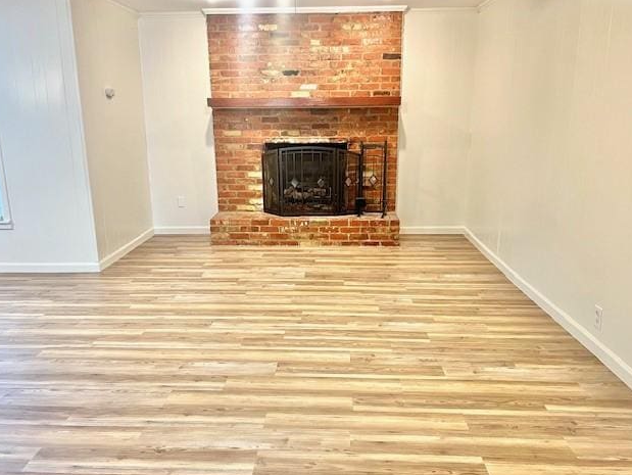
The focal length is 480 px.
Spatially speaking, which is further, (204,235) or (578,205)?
(204,235)

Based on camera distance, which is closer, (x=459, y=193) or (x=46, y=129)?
(x=46, y=129)

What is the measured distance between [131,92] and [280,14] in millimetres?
1757

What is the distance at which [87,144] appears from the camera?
408cm

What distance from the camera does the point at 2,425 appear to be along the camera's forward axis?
6.99 feet

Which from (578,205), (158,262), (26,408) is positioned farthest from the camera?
(158,262)

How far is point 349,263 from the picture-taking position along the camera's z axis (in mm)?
4450

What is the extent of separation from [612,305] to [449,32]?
3.58 m

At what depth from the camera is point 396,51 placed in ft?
16.7

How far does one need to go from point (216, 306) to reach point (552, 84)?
278cm

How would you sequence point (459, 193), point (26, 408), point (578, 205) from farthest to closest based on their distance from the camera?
1. point (459, 193)
2. point (578, 205)
3. point (26, 408)

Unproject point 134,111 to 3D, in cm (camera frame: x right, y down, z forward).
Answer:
(-193, -133, 509)

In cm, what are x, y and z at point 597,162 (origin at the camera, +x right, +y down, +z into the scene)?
(157, -42, 267)

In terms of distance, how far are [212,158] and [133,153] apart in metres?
0.85

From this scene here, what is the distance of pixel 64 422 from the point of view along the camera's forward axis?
7.04 feet

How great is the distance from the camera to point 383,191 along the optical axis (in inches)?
207

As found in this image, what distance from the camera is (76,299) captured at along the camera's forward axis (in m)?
3.62

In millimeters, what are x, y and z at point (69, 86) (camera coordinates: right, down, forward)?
(-2014, -1237, 3926)

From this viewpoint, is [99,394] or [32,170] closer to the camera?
[99,394]

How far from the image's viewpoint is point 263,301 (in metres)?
3.52

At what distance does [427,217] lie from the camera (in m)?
5.53

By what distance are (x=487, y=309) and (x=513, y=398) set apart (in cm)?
116

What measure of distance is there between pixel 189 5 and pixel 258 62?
86 cm
